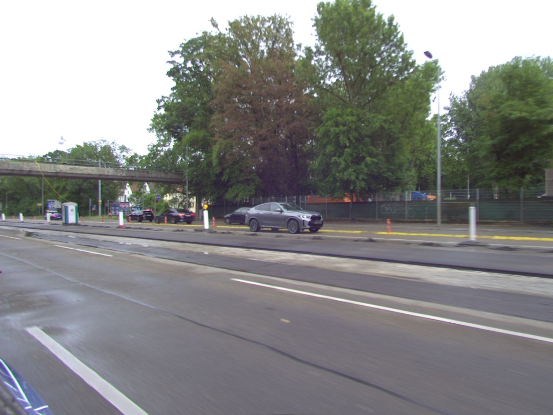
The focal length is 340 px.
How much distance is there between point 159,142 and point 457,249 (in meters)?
56.3

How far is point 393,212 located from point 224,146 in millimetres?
17953

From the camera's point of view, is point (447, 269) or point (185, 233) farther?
point (185, 233)

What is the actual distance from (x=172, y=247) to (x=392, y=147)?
741 inches

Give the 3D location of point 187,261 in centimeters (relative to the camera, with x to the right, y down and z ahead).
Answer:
(-280, 167, 1094)

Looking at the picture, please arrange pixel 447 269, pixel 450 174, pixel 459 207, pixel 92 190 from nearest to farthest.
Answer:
pixel 447 269 → pixel 459 207 → pixel 92 190 → pixel 450 174

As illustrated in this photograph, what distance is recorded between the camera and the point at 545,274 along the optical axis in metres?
6.92

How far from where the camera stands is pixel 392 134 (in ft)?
87.1

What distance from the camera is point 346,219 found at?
30.3 meters

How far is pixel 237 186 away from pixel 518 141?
1016 inches

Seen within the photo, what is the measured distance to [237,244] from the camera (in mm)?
14961

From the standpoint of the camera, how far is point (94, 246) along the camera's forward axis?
17.2 metres

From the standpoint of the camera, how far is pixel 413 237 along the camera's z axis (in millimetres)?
16060

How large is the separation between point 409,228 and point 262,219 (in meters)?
10.4

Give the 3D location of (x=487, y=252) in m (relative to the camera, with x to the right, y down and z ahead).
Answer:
(6.09, 1.26, 9.78)

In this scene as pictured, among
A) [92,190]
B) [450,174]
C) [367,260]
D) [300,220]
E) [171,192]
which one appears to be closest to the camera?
[367,260]

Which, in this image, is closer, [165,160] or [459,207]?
[459,207]

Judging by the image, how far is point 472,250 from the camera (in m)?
11.0

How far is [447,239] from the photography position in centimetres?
1475

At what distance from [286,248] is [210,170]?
2954 cm

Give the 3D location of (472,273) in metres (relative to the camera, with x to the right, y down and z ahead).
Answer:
(4.37, 1.44, 7.57)

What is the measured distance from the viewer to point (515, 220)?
21700 millimetres

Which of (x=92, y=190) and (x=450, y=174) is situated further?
(x=450, y=174)
